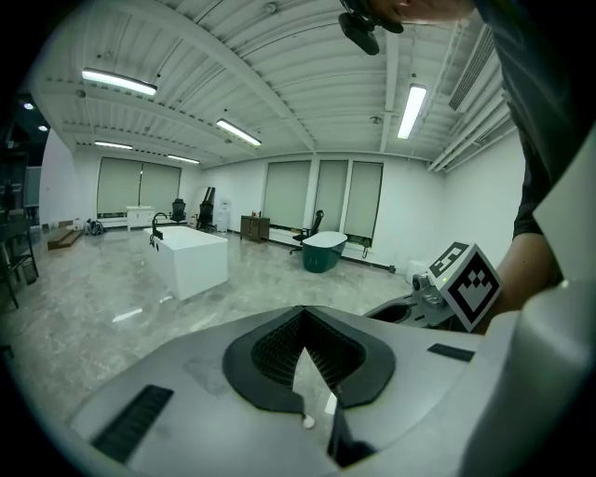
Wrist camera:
Query: Pixel (319, 253) — depth in m? Reply in plain English.
Result: 2.36 m from the camera.
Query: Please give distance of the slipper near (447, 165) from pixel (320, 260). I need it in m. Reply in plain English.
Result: There isn't a slipper in this view.
Query: How far is pixel (410, 175) from pixel (207, 174) in m? Reply in plain English.
Result: I get 7.43 m.
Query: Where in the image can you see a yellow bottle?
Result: I don't see a yellow bottle.
